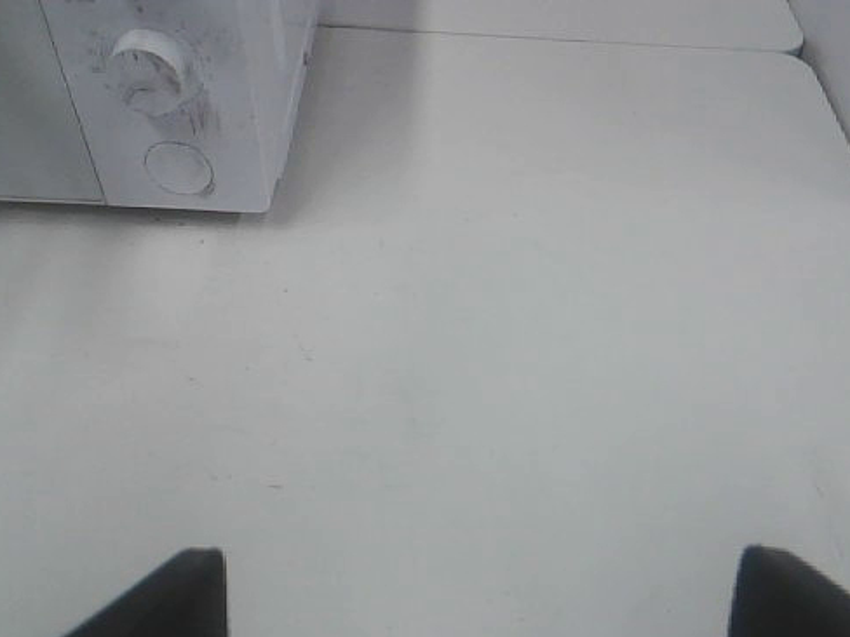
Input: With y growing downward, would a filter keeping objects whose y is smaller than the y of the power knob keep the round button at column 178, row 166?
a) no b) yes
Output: a
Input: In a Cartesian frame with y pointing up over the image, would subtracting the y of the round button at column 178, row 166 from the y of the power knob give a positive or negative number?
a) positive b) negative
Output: a
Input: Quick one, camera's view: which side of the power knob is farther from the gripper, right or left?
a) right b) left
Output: b
